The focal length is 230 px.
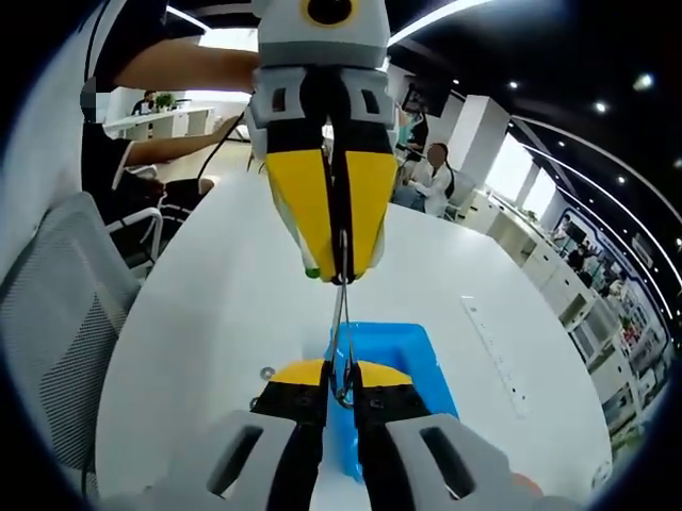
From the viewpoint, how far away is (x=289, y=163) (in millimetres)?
78

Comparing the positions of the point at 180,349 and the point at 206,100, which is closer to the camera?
the point at 180,349

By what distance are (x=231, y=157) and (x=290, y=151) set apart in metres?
3.496

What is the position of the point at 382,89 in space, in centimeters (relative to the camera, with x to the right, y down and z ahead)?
(2.2, -9.7, 9.9)

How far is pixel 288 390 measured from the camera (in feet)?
0.245

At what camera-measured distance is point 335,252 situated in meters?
0.078

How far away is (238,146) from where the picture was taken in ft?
11.036

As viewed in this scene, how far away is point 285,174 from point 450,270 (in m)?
0.531

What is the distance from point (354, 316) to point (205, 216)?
0.344m

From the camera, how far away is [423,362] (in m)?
0.242

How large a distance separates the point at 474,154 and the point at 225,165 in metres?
3.993

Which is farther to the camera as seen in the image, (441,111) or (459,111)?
(459,111)

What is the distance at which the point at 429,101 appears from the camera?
4.372 feet

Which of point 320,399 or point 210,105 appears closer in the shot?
point 320,399

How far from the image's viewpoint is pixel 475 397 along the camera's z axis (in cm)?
24.6

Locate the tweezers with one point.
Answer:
[341,319]

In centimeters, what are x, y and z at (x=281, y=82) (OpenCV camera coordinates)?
(-3.3, -9.6, 9.0)

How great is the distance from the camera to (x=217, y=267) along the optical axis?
0.301 m
